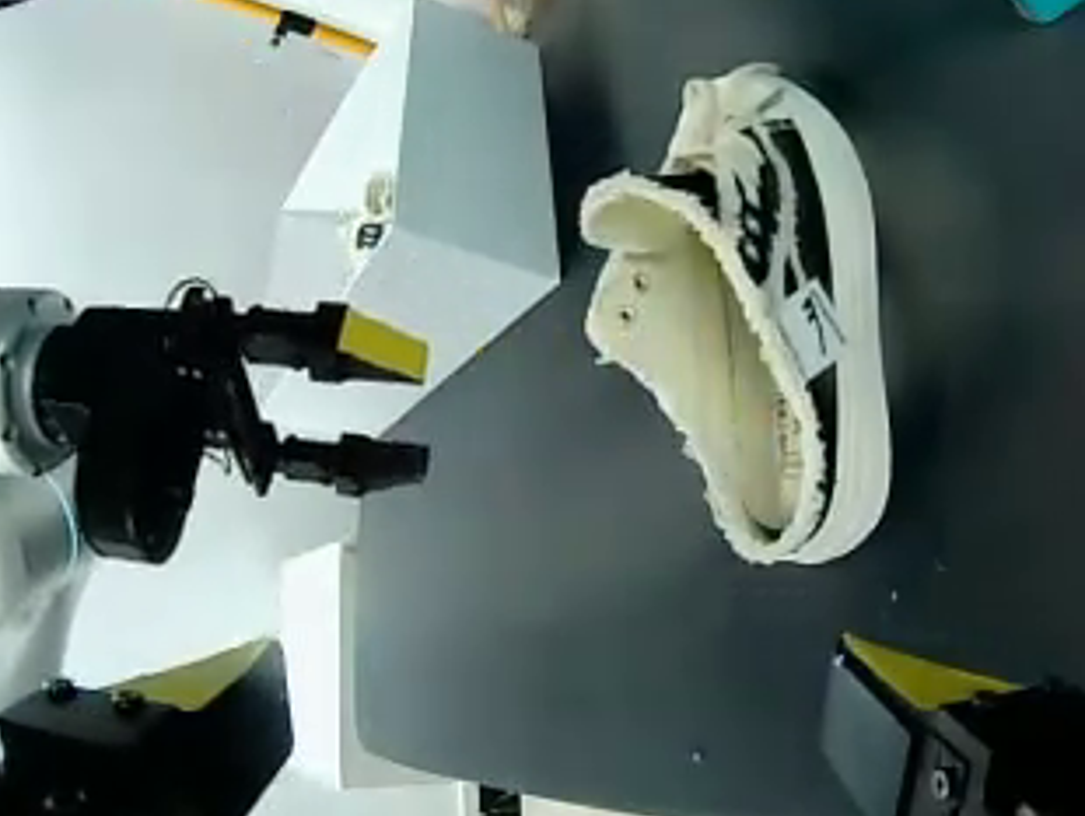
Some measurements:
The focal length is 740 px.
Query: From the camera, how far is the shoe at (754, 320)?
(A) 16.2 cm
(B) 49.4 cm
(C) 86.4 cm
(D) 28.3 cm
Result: D
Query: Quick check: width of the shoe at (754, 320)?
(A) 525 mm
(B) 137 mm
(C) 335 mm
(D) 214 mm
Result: B
